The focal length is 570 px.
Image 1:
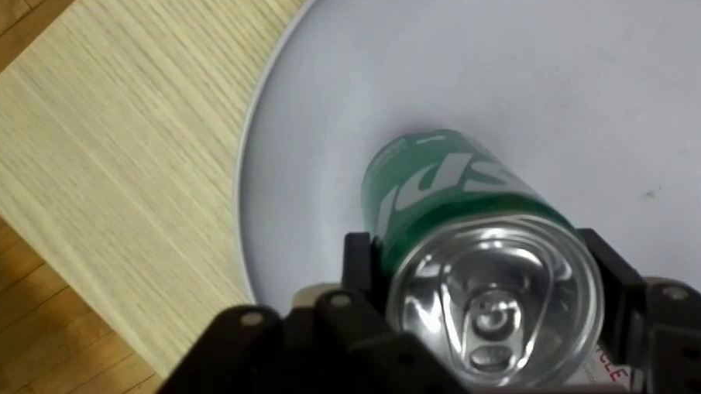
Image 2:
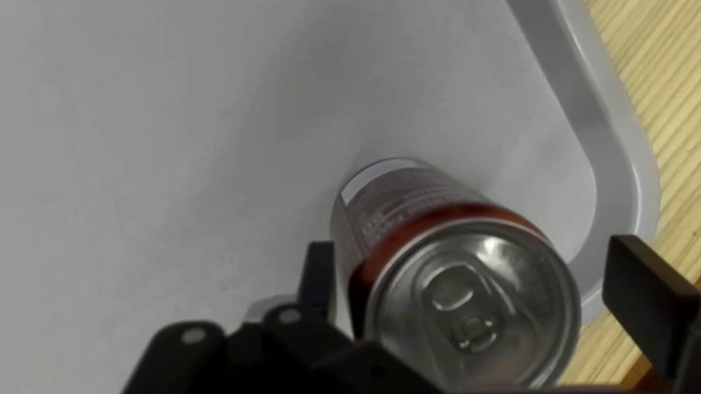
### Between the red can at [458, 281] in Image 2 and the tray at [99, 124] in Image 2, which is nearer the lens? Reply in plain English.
That would be the red can.

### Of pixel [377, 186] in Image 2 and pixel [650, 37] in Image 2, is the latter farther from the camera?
yep

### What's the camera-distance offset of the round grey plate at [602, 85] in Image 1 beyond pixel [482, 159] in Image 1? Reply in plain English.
5.3 cm, approximately.

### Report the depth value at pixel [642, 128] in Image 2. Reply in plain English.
Somewhere near 22.5 cm.

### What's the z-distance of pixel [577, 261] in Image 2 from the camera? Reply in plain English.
I'd say 24.7 cm.

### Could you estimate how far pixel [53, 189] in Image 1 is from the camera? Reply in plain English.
25.7 cm, roughly.

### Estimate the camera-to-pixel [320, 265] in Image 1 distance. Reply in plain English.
I'd estimate 25.0 cm.

